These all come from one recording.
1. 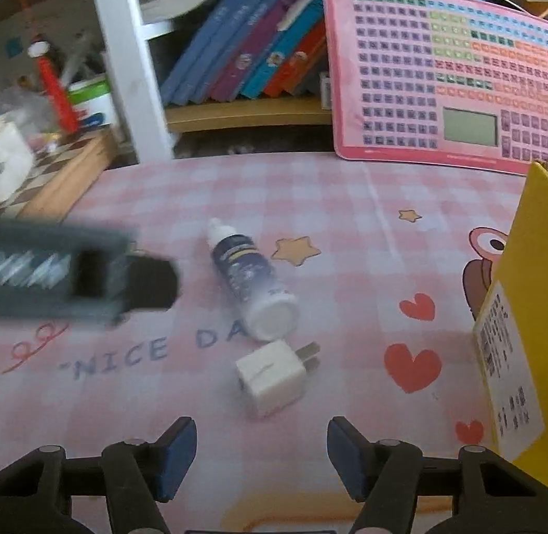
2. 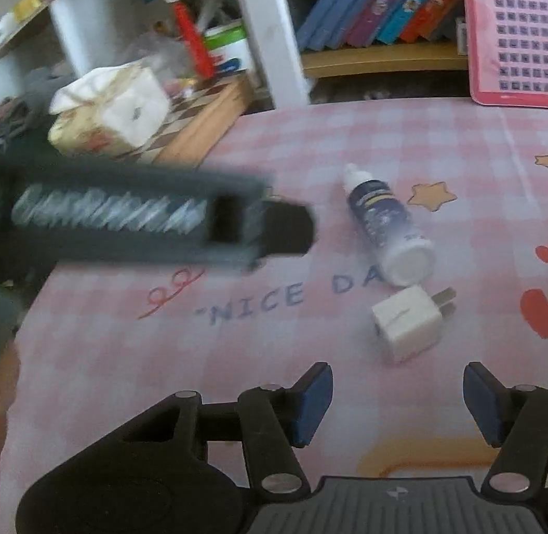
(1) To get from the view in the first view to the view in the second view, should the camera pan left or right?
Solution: Left.
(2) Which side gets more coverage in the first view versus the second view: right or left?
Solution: Right.
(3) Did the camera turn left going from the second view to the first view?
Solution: No.
